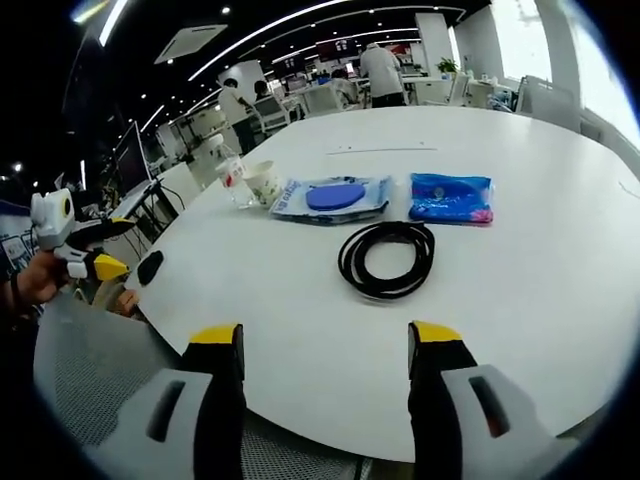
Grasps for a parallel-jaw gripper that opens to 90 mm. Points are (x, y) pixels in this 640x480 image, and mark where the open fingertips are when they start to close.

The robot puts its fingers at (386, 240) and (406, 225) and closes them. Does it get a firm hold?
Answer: No

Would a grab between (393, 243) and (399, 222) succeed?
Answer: Yes

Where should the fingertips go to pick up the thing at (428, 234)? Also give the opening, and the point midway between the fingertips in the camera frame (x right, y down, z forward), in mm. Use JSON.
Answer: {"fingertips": [[332, 262], [374, 258]], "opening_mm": 53, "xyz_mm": [36, 30, 256]}

